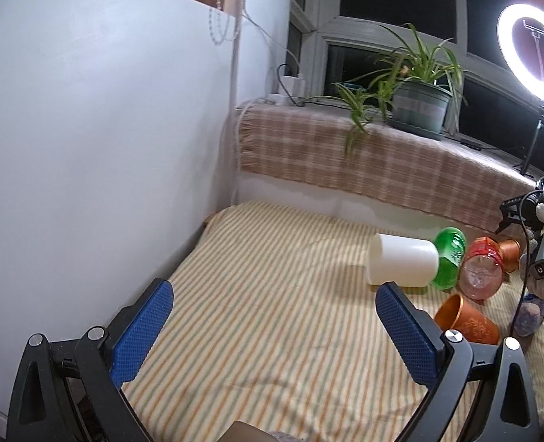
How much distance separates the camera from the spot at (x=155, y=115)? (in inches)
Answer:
11.4
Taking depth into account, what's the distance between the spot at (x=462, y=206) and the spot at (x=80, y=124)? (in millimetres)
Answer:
614
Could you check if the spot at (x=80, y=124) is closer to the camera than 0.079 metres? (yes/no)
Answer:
No
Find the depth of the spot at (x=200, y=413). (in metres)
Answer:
0.162
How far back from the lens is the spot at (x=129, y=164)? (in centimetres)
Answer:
27.4
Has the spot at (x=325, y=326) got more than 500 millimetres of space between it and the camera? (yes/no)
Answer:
No
